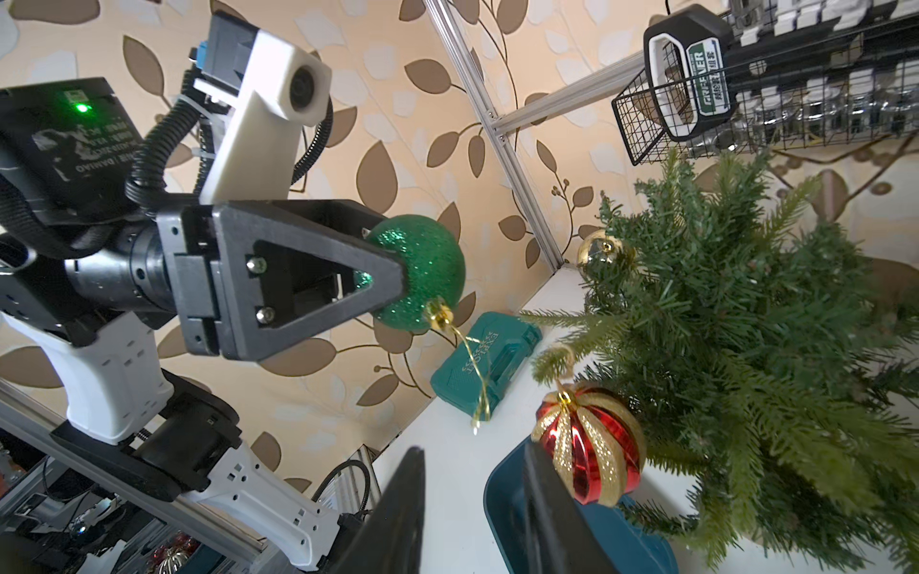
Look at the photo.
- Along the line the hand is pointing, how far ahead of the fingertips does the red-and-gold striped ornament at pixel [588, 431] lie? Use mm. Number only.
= 83
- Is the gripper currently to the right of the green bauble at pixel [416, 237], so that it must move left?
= Yes.
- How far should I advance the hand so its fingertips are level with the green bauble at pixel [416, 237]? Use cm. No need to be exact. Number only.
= 8
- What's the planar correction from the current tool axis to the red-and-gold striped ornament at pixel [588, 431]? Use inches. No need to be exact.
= right: 3, then down: 3
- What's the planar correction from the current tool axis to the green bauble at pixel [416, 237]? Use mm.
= left: 24, then up: 37
